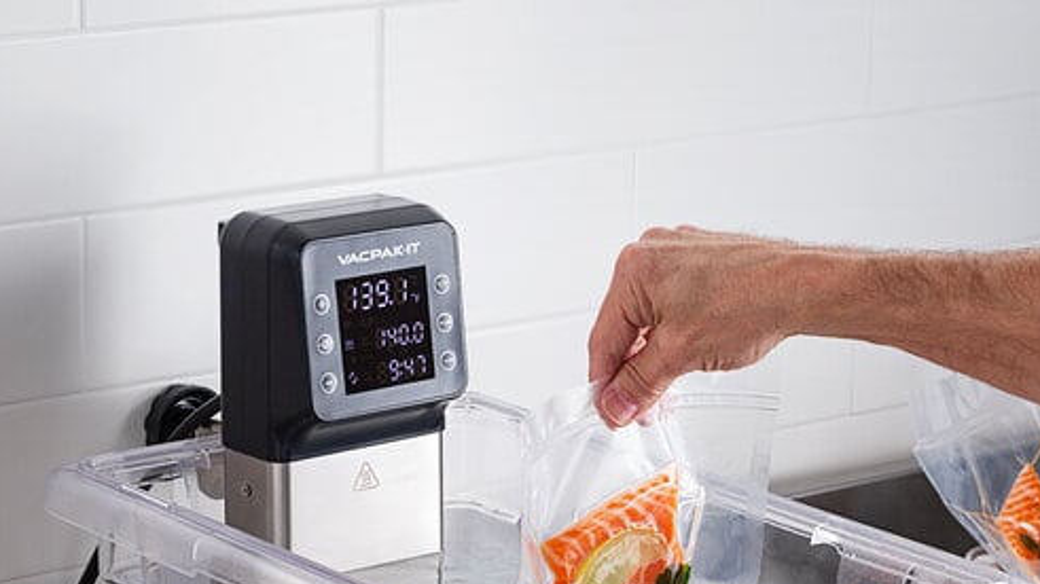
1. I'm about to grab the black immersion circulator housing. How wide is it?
0.4 feet
